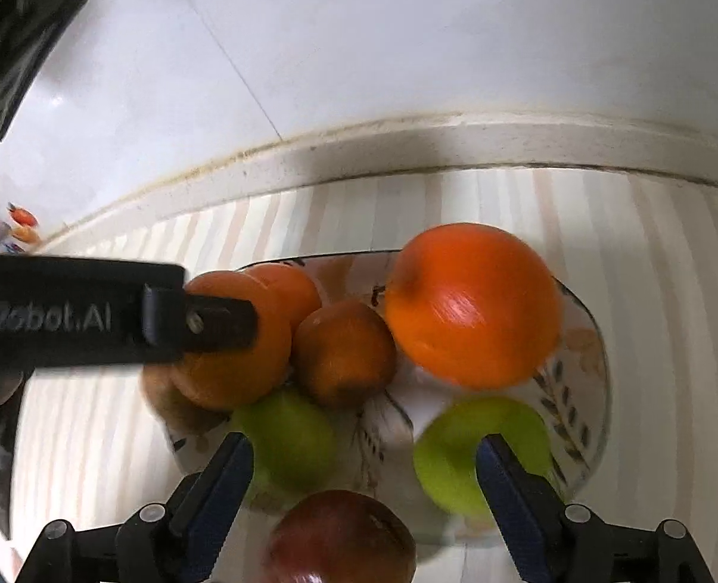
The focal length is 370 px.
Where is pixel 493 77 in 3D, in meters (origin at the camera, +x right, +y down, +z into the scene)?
(0.089, -0.149, 0.209)

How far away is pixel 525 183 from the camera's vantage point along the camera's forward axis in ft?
0.809

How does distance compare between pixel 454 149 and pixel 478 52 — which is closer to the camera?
pixel 478 52

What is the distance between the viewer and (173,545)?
0.198ft

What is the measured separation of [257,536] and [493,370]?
0.572 ft

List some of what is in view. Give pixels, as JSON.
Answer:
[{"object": "dark red apple", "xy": [339, 561]}, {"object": "striped desk mat", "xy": [682, 307]}]

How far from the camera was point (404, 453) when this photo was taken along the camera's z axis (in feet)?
0.590

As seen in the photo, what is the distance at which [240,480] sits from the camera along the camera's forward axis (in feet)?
0.310

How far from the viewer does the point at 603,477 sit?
14.5 centimetres

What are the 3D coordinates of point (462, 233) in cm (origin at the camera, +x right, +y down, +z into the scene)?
(4.3, -2.5, 15.0)

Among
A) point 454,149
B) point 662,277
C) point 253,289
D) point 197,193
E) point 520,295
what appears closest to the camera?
point 520,295

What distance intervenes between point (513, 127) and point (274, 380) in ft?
0.751

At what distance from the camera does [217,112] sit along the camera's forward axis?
10.14 inches

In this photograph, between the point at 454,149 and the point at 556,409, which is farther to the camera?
the point at 454,149

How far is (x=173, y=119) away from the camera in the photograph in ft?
0.856

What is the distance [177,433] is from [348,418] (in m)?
0.116

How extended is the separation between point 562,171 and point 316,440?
0.833ft

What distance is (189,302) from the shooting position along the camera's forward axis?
9.9cm
